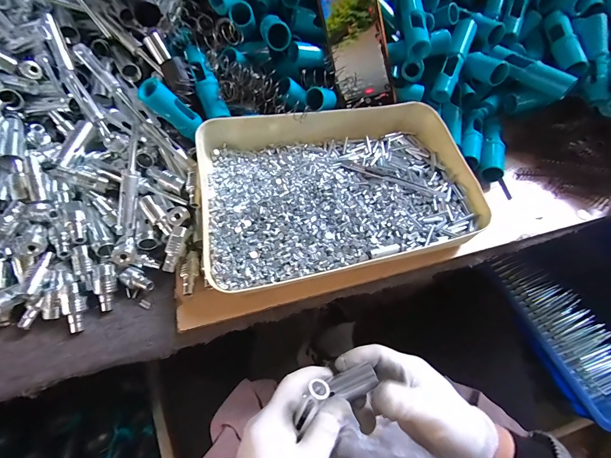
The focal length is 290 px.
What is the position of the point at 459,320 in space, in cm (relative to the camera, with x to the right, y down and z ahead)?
(34.0, 20.2, 63.9)

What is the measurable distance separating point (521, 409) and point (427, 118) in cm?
57.6

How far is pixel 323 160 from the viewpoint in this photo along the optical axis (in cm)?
40.9

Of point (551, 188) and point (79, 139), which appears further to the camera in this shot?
point (551, 188)

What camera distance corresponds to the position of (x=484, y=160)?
1.357 ft

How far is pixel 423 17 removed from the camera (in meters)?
0.39

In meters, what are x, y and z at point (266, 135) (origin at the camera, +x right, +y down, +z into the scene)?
(-0.053, -0.127, 0.402)

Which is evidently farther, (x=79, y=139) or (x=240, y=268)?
(x=79, y=139)

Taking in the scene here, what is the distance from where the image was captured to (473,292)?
62.2cm

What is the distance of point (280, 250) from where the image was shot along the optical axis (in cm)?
31.3

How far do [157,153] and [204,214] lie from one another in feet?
0.40

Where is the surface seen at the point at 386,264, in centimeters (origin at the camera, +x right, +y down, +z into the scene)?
(10.0, 4.4, 35.9)

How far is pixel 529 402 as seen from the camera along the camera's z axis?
551 mm

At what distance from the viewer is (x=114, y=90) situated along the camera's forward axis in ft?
1.31

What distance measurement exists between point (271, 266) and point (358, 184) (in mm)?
159

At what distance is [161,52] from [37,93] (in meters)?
0.17

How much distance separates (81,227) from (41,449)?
1.103ft

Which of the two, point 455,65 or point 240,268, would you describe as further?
point 455,65

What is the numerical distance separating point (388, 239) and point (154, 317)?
0.27 metres

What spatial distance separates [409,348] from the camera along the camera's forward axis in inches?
26.53

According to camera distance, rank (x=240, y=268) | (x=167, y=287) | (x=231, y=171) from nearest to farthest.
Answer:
(x=240, y=268) → (x=167, y=287) → (x=231, y=171)

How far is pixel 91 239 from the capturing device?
335 mm

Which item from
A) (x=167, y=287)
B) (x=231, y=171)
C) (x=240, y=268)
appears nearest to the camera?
(x=240, y=268)
